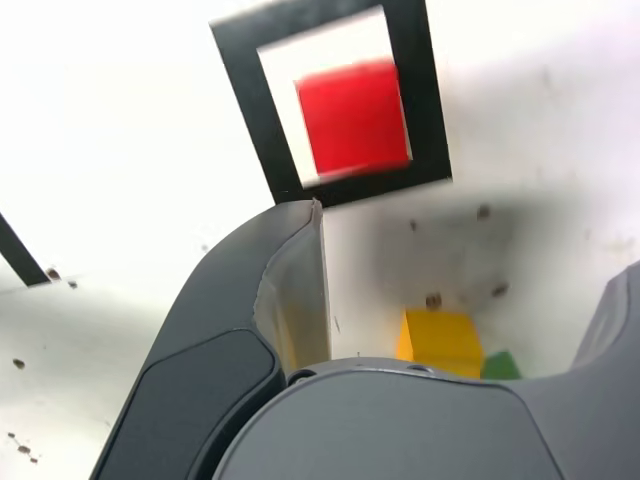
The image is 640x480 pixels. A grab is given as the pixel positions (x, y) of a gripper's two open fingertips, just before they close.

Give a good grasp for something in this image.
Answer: [[290, 128], [420, 99]]

